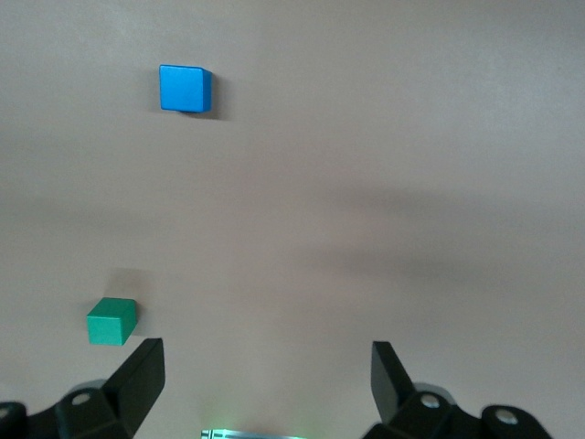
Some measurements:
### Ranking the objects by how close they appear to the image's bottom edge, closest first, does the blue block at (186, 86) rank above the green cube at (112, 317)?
no

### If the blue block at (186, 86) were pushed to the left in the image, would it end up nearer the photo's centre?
no

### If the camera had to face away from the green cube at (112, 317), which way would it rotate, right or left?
right

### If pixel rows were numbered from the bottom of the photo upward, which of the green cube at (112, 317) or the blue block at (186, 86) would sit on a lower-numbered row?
the green cube

